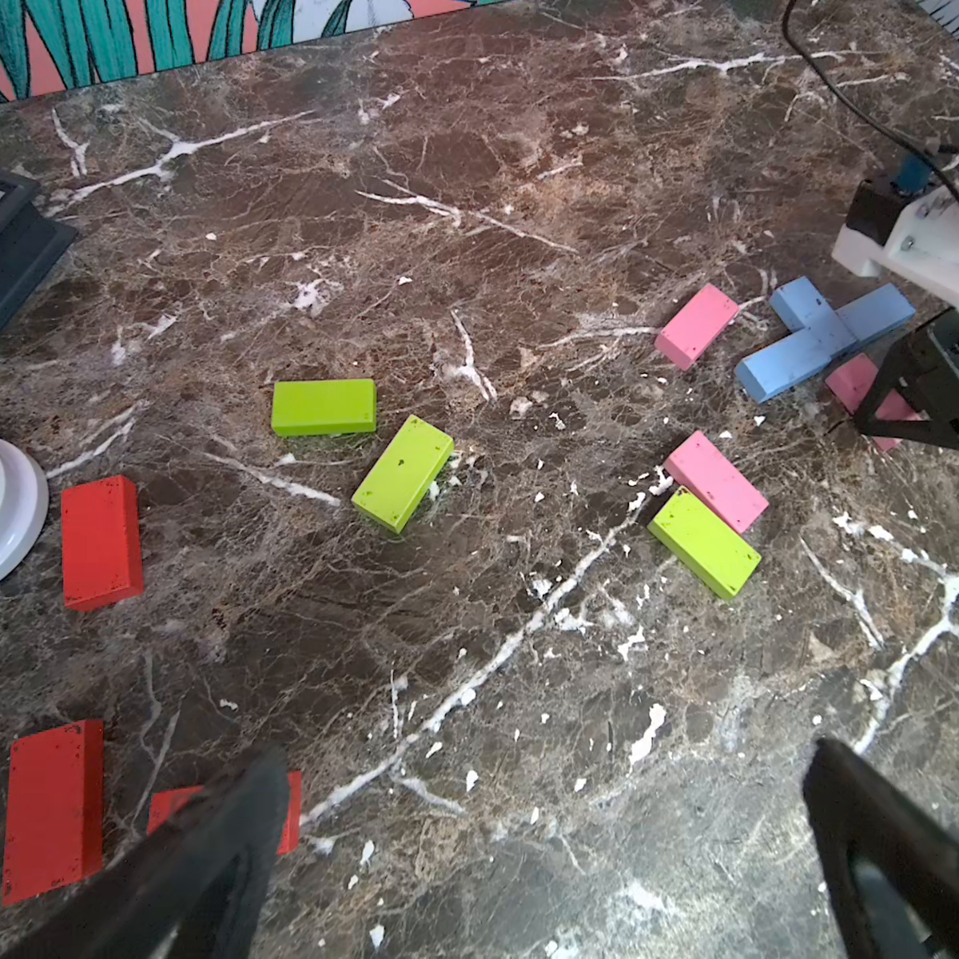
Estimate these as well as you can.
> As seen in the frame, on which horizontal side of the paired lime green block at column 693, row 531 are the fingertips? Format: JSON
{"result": "left"}
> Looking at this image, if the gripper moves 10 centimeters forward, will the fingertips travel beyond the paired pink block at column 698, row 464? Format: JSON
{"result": false}
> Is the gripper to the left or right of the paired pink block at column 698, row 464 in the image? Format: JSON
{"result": "left"}
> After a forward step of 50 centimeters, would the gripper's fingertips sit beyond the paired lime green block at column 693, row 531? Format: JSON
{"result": true}
